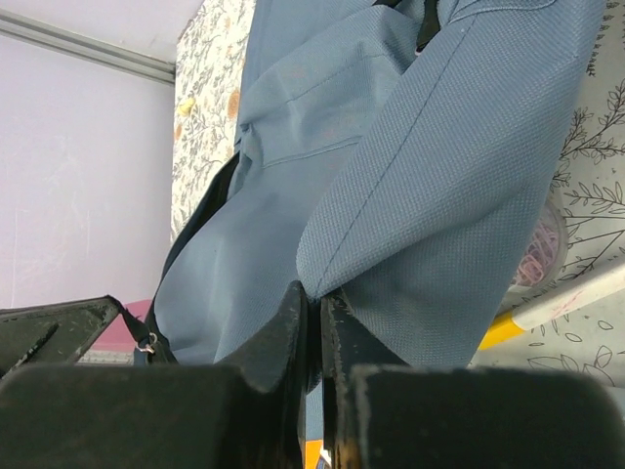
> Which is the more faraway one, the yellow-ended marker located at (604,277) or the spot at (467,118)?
The yellow-ended marker located at (604,277)
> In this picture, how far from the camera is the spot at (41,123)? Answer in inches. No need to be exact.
Roughly 28 in
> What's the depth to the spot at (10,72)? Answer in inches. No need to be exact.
Roughly 28 in
